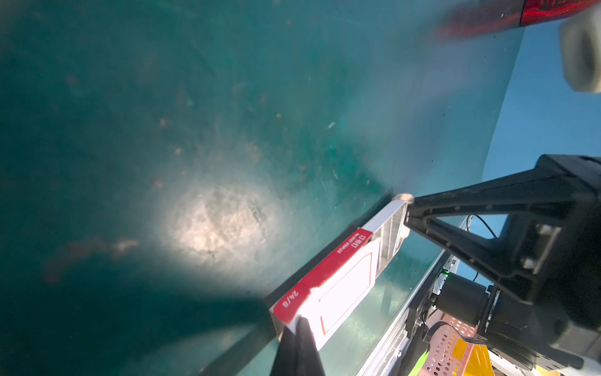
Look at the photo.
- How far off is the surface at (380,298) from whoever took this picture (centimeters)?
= 19.4
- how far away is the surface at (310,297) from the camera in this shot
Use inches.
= 3.6
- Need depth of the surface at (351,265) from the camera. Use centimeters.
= 10.9
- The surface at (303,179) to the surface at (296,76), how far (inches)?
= 1.3
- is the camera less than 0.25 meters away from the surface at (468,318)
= no
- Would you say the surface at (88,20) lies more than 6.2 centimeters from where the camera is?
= no
